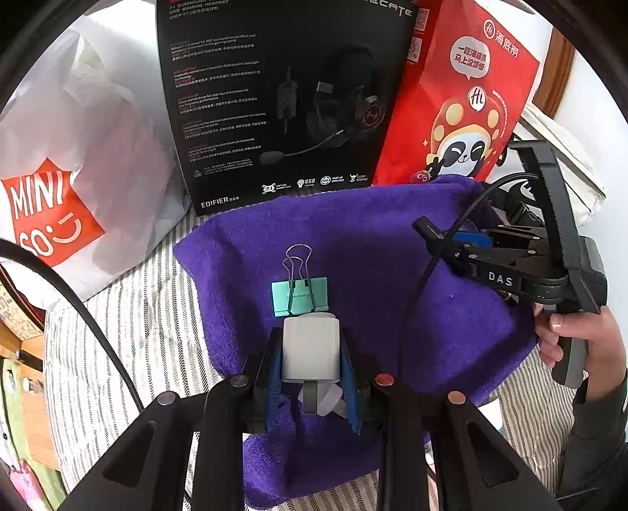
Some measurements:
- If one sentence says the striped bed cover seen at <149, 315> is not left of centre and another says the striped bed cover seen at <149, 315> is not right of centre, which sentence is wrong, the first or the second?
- the first
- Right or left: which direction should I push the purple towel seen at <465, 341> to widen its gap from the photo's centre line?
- right
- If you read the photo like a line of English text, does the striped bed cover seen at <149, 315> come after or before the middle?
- before
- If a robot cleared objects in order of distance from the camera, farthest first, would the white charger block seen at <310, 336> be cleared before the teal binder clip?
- no
